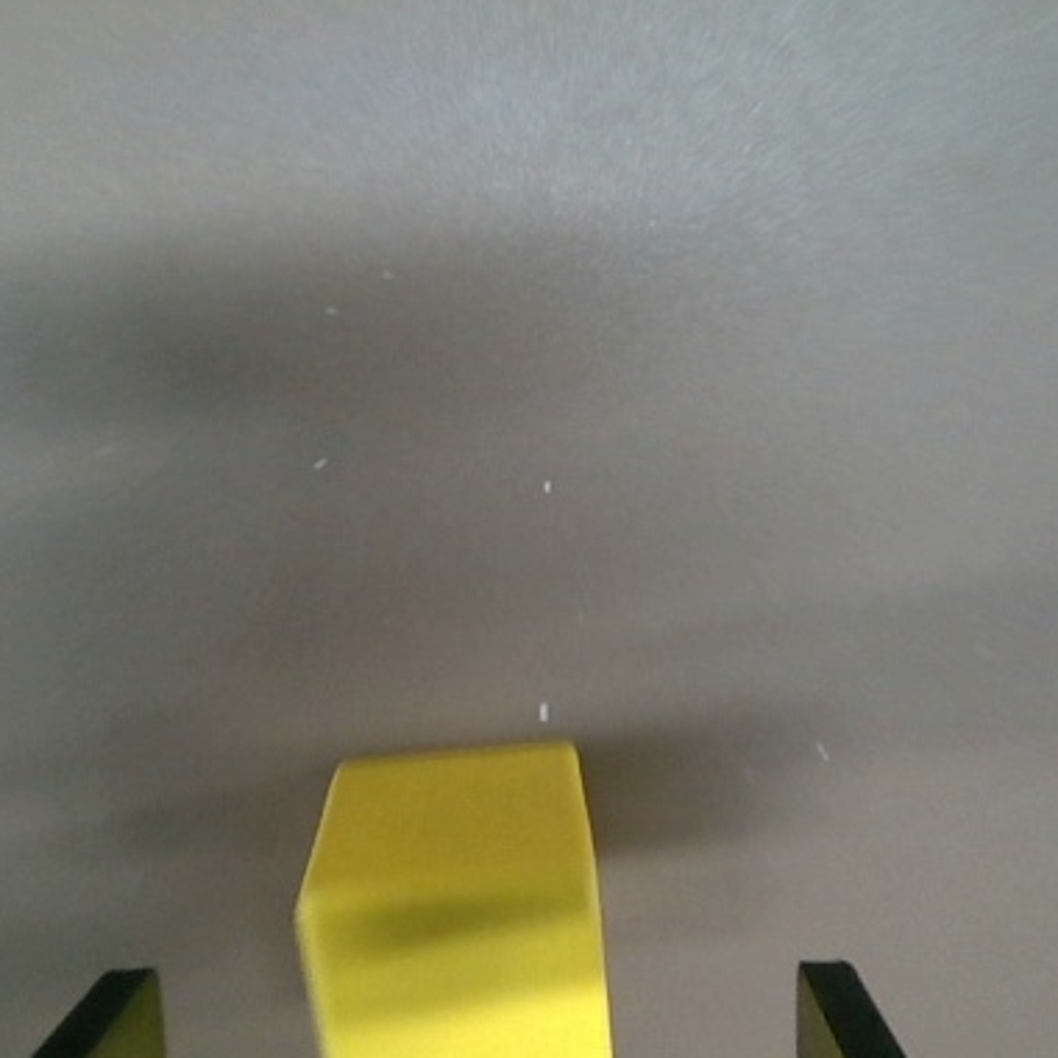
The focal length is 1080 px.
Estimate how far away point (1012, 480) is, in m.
0.214
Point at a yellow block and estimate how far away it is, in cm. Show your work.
Location: (449, 909)
Endpoints: (300, 957), (600, 927)
Apparent size = √((600 − 300)² + (957 − 927)²) = 301 px
Physical size ≈ 5.2 cm
Distance from the camera = focal length × physical size ÷ apparent size = 1080 × 5.2 ÷ 301 = 18.7 cm
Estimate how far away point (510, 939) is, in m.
0.185
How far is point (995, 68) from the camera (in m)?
0.190
